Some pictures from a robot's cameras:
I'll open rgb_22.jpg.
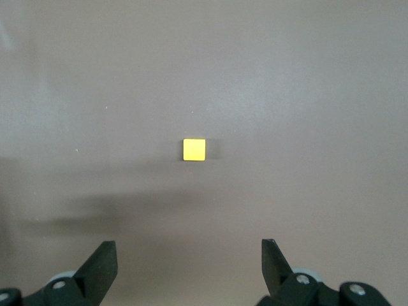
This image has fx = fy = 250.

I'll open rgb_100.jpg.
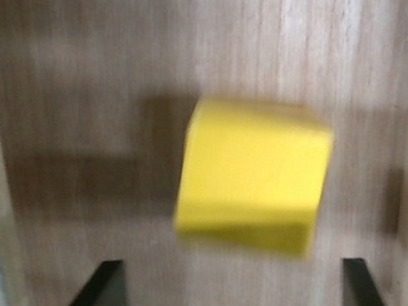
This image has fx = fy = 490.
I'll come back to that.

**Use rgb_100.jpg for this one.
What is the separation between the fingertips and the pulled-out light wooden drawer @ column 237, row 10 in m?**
0.104 metres.

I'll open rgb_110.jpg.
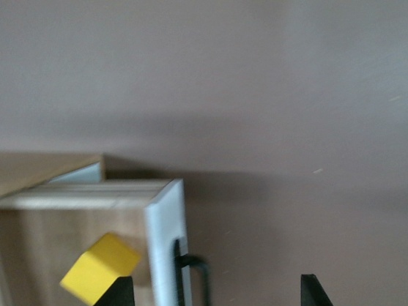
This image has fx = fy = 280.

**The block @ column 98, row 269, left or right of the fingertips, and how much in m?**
Left by 0.131 metres.

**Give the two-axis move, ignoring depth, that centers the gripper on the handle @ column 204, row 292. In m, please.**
Left by 0.022 metres / down by 0.079 metres.

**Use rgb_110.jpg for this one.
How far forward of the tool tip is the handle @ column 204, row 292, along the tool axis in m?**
0.129 metres.

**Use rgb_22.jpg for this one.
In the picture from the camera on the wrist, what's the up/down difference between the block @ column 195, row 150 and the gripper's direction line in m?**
Up by 0.022 metres.

